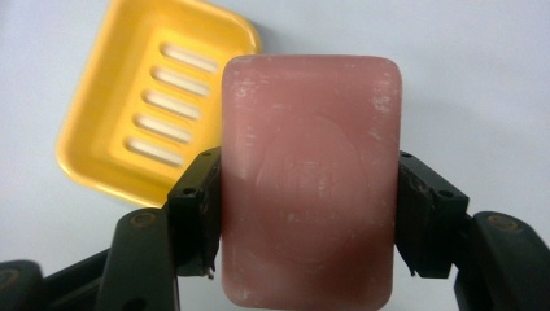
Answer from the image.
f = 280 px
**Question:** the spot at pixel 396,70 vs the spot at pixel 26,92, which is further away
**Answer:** The spot at pixel 26,92.

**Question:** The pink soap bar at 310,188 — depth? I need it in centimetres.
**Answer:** 7.7 centimeters.

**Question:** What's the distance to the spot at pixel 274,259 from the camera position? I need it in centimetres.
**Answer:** 7.9 centimeters.

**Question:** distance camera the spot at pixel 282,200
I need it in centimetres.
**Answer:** 7.8 centimeters.

